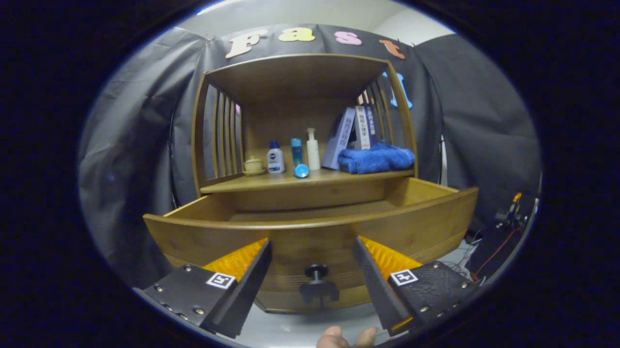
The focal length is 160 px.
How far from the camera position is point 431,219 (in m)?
0.152

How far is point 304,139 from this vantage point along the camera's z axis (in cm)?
66.0

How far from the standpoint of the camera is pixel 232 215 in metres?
0.420

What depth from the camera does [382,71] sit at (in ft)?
1.178

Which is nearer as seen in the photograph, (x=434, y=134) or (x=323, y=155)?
(x=323, y=155)

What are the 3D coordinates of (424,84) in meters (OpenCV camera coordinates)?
(0.769, -0.764, 0.681)

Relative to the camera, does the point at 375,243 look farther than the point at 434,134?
No

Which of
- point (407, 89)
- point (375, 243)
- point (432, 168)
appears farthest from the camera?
point (432, 168)

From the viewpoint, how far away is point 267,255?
0.121 meters

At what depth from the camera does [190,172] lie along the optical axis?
1.885 ft

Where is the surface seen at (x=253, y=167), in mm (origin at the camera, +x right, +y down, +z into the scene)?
(-225, -56, 560)

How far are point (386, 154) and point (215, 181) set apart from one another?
45.1cm

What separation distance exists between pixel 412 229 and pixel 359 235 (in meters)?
0.070

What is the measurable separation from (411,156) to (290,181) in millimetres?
292

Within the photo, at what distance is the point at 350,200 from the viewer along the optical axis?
0.471 meters

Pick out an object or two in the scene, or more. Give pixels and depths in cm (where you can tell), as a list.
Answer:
- white pump bottle (313,150): 60.3 cm
- small lidded cream pot (253,165): 55.9 cm
- wooden cabinet (300,96): 59.7 cm
- dark round knob (317,270)
- blue cap (274,145): 57.2 cm

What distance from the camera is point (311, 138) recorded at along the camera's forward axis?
602mm

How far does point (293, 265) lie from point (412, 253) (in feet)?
0.505
